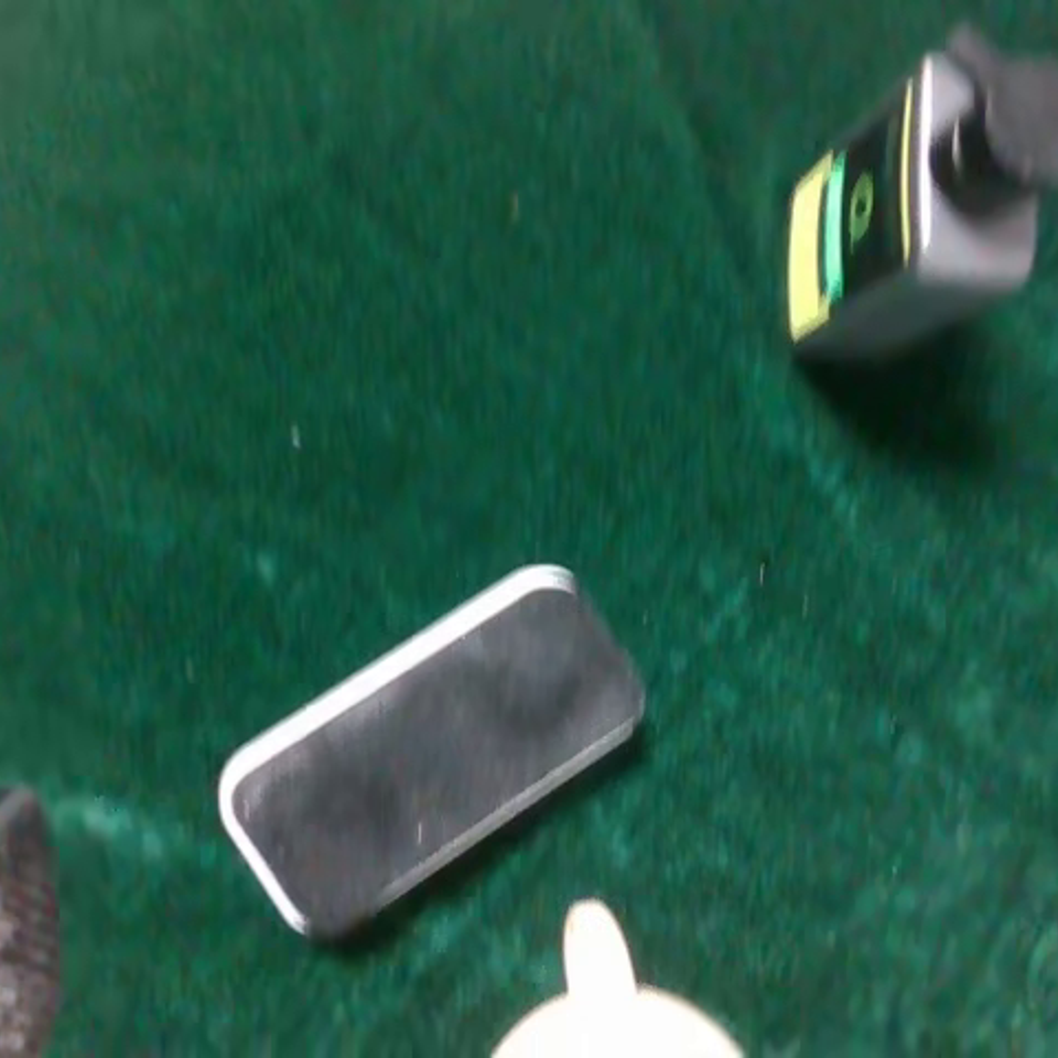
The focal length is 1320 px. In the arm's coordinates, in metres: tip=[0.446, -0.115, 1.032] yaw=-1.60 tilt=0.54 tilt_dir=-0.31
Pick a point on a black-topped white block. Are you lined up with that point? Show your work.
Black-topped white block: at (430, 750)
Where the gripper would land: (371, 755)
Gap right in the image: about 0.018 m
Gap up in the image: about 0.002 m
Image right, in the arm's axes = (cos(yaw), sin(yaw)) = (cos(-1.60), sin(-1.60)) = (-0.029, -1.000)
Image up, in the arm's axes = (-sin(yaw), cos(yaw)) = (1.000, -0.029)
Move = gap right * image right + gap up * image up = 0.018 * (-0.029, -1.000) + 0.002 * (1.000, -0.029) = (0.001, -0.018) m
New position = tip + move = (0.446, -0.115) + (0.001, -0.018) = (0.447, -0.133) m
Length of the move = sqrt(0.001^2 + (-0.018)^2) = 0.018 m
Lined up (within 0.02 m)? 0.018 < 0.02, so yes
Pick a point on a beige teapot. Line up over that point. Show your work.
Beige teapot: at (594, 1006)
Where the gripper would land: (371, 755)
Gap right in the image: about 0.063 m
Gap up in the image: about -0.069 m
Image right, in the arm's axes = (cos(yaw), sin(yaw)) = (cos(-1.60), sin(-1.60)) = (-0.029, -1.000)
Image up, in the arm's axes = (-sin(yaw), cos(yaw)) = (1.000, -0.029)
Move = gap right * image right + gap up * image up = 0.063 * (-0.029, -1.000) + (-0.069) * (1.000, -0.029) = (-0.071, -0.061) m
New position = tip + move = (0.446, -0.115) + (-0.071, -0.061) = (0.375, -0.176) m
Length of the move = sqrt((-0.071)^2 + (-0.061)^2) = 0.094 m
Lined up before the move (within 0.02 m)? 0.094 >= 0.02, so no
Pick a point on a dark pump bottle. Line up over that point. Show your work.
Dark pump bottle: at (913, 208)
Where the gripper would land: (371, 755)
Gap right in the image: about 0.146 m
Gap up in the image: about 0.152 m
Image right, in the arm's axes = (cos(yaw), sin(yaw)) = (cos(-1.60), sin(-1.60)) = (-0.029, -1.000)
Image up, in the arm's axes = (-sin(yaw), cos(yaw)) = (1.000, -0.029)
Move = gap right * image right + gap up * image up = 0.146 * (-0.029, -1.000) + 0.152 * (1.000, -0.029) = (0.148, -0.150) m
New position = tip + move = (0.446, -0.115) + (0.148, -0.150) = (0.594, -0.265) m
Length of the move = sqrt(0.148^2 + (-0.150)^2) = 0.211 m
Lined up before the move (within 0.02 m)? 0.211 >= 0.02, so no
